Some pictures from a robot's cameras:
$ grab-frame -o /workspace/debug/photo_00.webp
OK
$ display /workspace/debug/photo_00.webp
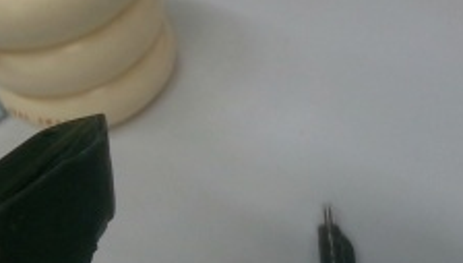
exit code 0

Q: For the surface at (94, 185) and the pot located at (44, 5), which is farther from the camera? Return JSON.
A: {"estimate": "pot located at (44, 5)"}
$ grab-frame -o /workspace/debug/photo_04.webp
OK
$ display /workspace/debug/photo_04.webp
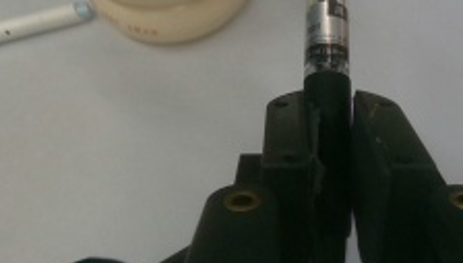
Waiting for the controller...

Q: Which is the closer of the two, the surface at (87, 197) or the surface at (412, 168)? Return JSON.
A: {"estimate": "surface at (412, 168)"}
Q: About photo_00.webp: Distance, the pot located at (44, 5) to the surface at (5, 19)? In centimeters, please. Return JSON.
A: {"estimate_cm": 1.7}
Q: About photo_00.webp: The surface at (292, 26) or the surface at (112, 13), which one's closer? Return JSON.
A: {"estimate": "surface at (112, 13)"}
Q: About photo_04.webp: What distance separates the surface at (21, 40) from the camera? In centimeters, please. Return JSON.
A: {"estimate_cm": 29.3}
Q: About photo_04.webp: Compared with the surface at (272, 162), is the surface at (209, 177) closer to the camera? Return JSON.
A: {"estimate": false}
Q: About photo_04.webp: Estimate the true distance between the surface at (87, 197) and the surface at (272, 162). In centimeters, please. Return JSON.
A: {"estimate_cm": 18.4}
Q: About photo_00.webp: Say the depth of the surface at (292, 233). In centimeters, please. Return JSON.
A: {"estimate_cm": 21.6}
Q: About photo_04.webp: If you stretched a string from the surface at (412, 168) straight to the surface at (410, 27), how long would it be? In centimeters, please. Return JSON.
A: {"estimate_cm": 23.1}
